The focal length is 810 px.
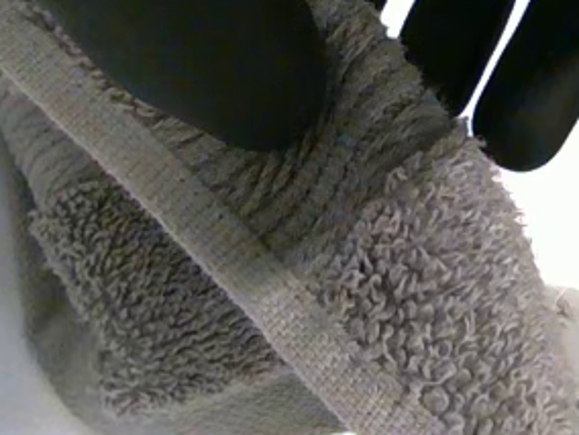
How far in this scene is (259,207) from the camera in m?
0.107

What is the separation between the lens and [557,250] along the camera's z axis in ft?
1.217

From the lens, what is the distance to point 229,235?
108mm

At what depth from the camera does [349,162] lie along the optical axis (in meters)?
0.102

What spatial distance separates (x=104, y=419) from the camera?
189mm

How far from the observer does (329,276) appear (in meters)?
0.103

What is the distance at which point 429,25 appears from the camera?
134 millimetres
